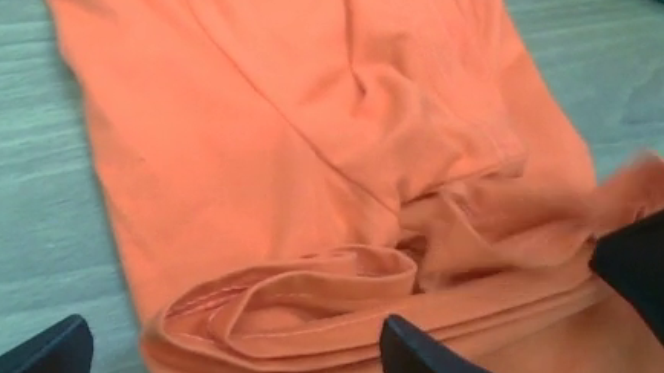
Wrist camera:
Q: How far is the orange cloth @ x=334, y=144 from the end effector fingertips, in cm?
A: 9.8cm
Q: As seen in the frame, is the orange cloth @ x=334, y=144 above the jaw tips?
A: yes
